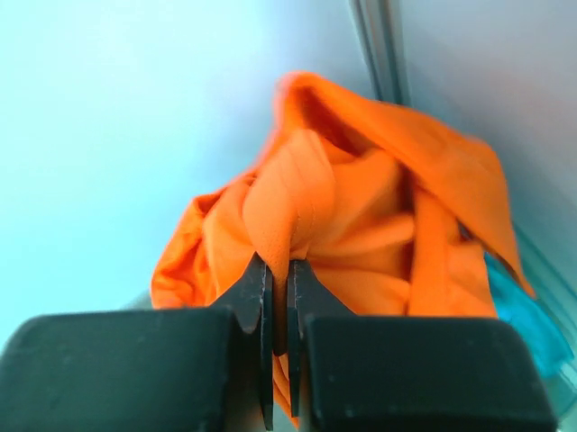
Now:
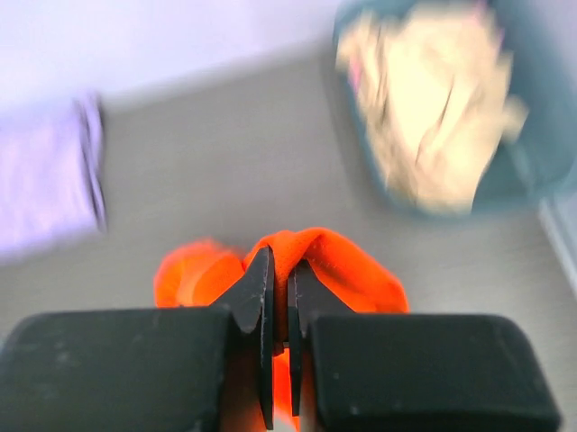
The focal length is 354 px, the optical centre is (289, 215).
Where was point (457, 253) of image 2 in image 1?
out of view
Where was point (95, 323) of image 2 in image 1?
on the gripper
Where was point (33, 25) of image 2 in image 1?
out of view
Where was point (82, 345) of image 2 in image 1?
on the gripper
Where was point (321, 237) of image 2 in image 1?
moved
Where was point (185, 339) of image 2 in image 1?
on the gripper
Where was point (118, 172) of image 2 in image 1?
out of view
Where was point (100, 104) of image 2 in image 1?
hidden
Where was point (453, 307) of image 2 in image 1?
out of view
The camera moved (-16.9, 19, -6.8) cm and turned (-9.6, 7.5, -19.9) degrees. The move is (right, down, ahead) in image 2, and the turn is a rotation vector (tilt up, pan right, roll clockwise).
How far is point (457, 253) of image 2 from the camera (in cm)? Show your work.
Same point in image 1: out of view, so can't triangulate
Depth ≈ 45.4 cm
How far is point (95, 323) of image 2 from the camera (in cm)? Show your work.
Same point in image 1: it moves with the camera, so can't triangulate
Depth ≈ 3.4 cm
